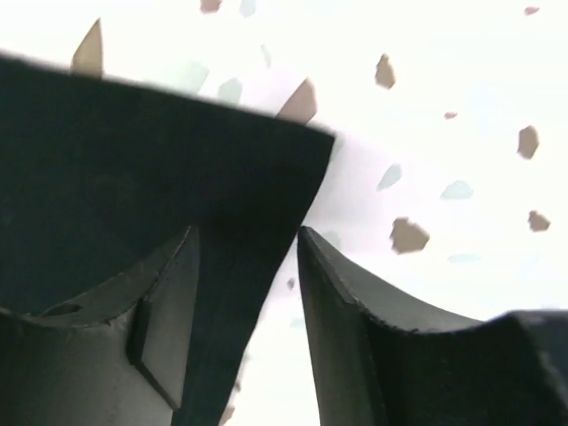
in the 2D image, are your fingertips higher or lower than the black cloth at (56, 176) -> In the 2D image, the fingertips appear lower than the black cloth at (56, 176).
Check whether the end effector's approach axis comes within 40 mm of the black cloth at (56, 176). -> no
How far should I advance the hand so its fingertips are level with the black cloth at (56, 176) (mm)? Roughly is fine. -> I'd say 21 mm.
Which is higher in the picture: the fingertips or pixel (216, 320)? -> The fingertips are higher in the picture.
